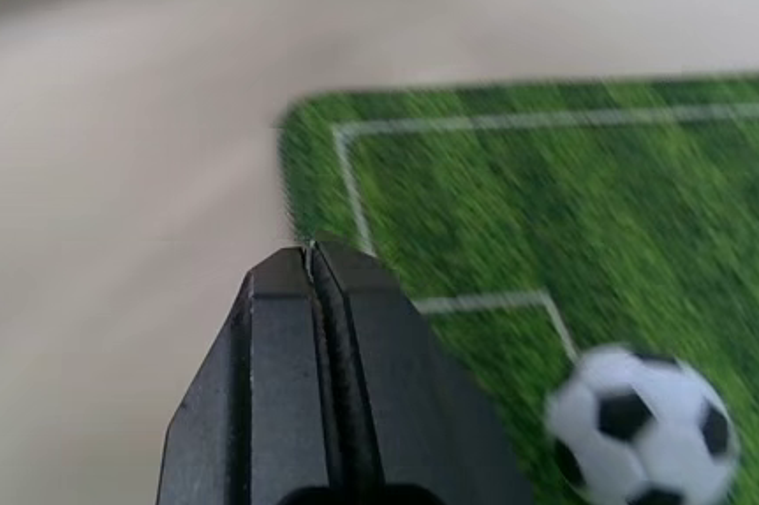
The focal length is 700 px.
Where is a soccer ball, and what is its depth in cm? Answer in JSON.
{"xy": [645, 437], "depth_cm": 9.3}
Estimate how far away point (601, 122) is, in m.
0.159
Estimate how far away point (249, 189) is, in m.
0.149
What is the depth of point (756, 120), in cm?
16.0
